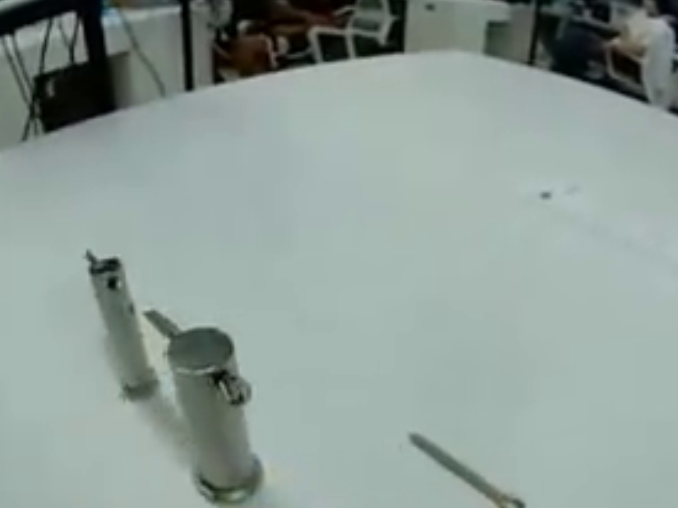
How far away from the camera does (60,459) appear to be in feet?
0.568

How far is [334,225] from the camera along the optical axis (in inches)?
13.33

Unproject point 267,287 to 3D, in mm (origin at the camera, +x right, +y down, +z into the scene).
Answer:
(-38, 18, 278)

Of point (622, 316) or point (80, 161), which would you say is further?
point (80, 161)

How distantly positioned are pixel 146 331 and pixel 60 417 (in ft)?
0.212

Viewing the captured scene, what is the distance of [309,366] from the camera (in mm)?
226

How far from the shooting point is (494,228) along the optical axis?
0.343 meters

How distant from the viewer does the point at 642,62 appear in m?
3.385

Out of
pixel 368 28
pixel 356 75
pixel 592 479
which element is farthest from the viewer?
pixel 368 28

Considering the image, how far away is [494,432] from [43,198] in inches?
14.85

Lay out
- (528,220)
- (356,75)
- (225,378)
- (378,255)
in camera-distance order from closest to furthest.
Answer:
(225,378) < (378,255) < (528,220) < (356,75)

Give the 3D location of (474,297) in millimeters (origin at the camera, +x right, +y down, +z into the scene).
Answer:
(73, 22, 274)

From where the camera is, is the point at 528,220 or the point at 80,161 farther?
the point at 80,161

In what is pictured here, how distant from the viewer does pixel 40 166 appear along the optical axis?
17.36 inches

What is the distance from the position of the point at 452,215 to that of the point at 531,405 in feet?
0.569

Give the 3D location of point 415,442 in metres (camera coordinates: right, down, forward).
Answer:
(0.030, 0.072, 0.190)

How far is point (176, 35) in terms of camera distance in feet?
6.078

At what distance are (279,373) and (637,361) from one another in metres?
0.179

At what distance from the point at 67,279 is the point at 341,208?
0.187 m

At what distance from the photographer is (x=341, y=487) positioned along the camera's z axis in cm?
17.3

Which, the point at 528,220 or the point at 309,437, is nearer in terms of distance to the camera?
the point at 309,437

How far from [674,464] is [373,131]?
1.328 feet

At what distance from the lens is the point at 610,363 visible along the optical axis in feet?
0.756
